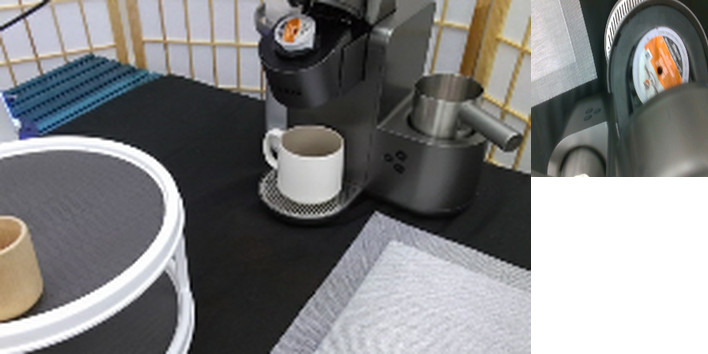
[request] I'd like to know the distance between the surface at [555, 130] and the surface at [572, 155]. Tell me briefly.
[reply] Estimated: 16.4 cm.
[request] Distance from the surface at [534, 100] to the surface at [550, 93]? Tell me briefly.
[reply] Roughly 4.1 cm.
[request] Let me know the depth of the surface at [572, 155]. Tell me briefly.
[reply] 36.6 cm.
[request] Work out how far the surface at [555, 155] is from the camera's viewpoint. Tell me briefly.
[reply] Close to 37.2 cm.
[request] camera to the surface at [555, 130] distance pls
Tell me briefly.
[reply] It's roughly 50.9 cm from the lens.
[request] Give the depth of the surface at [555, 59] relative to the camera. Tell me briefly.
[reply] About 46.7 cm from the camera.
